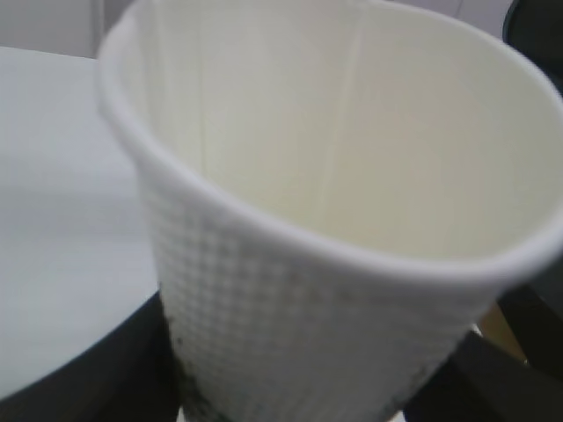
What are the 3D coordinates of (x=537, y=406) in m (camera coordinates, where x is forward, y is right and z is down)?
(0.061, 0.036, 0.029)

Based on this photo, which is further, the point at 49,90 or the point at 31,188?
the point at 49,90

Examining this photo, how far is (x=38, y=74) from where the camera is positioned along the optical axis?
1.371 feet

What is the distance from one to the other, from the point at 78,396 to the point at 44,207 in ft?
0.819

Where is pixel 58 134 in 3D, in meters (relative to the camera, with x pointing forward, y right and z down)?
(0.347, -0.177, -0.050)

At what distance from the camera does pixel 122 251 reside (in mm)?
263

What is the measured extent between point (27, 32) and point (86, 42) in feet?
0.233

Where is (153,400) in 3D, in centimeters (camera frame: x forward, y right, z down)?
(7.9, -2.3, 3.7)

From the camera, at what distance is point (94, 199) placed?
11.65 inches

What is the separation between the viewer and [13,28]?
0.562 m

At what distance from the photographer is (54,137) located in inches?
13.48

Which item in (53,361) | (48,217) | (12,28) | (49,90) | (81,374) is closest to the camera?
(81,374)

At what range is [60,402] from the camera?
6.0cm

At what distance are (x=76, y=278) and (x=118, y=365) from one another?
0.193 meters

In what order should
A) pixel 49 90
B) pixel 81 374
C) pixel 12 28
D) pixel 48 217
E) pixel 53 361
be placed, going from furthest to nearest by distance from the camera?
pixel 12 28 > pixel 49 90 > pixel 48 217 > pixel 53 361 > pixel 81 374

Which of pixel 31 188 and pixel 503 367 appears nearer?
pixel 503 367

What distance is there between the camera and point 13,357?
194 millimetres

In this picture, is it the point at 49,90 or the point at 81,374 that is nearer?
the point at 81,374

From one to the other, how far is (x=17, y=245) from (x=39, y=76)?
9.25 inches

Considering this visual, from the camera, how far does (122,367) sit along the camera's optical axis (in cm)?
6.8

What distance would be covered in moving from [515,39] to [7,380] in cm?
31.4

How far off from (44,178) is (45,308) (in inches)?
4.55

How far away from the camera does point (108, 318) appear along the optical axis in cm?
22.3
